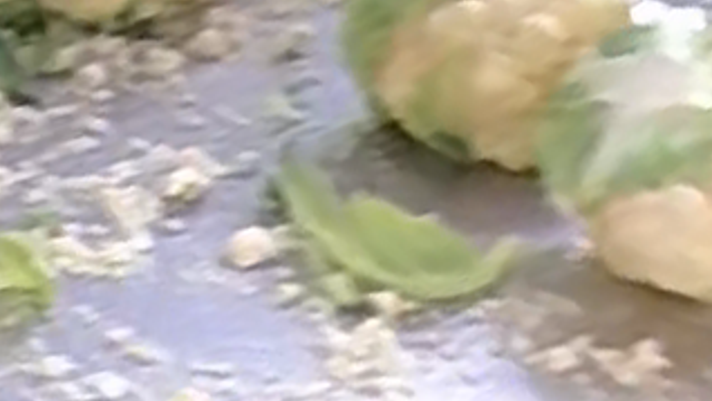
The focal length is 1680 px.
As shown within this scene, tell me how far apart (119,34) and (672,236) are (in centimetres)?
43.6

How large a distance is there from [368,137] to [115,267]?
21.7 cm

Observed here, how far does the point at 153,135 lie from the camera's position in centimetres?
107.5

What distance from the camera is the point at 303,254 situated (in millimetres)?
973

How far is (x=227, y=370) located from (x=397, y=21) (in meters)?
0.270

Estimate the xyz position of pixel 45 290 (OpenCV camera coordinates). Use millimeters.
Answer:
(-169, 49, 910)

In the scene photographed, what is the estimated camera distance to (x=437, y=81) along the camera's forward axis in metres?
1.044

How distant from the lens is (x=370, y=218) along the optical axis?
0.984 m

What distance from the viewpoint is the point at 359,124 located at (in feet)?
3.597

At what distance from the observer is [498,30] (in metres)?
1.040

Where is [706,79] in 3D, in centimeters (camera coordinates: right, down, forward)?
(18.9, -6.6, 93.5)

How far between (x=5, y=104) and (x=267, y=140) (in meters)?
0.173

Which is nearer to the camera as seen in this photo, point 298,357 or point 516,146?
point 298,357

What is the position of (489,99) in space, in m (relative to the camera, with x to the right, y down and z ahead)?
(0.081, -0.062, 1.044)

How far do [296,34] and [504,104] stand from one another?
216mm

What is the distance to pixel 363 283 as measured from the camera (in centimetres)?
95.1

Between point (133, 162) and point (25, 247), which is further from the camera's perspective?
point (133, 162)

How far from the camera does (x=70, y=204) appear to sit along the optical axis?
98.8 cm

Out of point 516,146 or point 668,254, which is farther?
point 516,146

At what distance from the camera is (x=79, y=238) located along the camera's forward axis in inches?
37.71

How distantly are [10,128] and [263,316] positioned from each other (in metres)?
0.243
